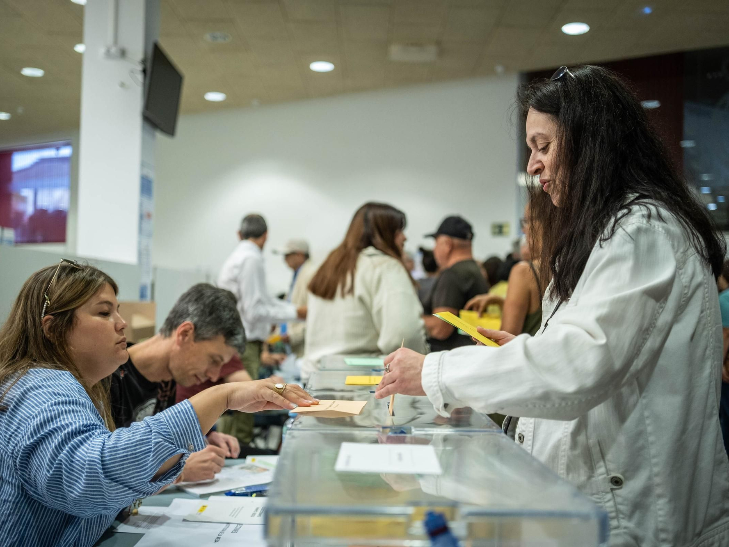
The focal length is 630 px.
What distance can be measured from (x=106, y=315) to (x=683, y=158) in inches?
243

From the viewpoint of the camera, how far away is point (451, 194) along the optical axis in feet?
23.6

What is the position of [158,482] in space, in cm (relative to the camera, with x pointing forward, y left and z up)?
(121, 39, -40)

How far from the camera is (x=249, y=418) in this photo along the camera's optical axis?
3.74 metres

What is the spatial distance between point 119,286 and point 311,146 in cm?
451

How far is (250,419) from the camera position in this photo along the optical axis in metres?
3.75

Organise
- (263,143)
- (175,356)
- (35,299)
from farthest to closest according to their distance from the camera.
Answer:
(263,143), (175,356), (35,299)

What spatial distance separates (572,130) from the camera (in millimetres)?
1162

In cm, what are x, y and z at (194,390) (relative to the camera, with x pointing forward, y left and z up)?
(262, 70, -48)

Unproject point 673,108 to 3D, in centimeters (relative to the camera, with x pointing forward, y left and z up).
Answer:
(621, -307, 164)

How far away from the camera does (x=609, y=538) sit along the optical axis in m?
1.02

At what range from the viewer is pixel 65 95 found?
5.77 meters

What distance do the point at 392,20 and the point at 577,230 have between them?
175 inches

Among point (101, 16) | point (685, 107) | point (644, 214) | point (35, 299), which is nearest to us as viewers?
point (644, 214)

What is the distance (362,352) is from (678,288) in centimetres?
181

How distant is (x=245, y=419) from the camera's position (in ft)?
12.2

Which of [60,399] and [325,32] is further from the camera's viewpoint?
[325,32]

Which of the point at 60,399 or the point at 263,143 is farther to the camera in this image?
the point at 263,143

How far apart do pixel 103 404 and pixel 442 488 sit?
3.48 feet

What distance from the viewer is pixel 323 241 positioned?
24.7 ft

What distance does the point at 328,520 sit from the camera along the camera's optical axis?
27.4 inches

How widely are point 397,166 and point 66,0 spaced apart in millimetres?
3882

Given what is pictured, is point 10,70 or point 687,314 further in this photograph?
point 10,70
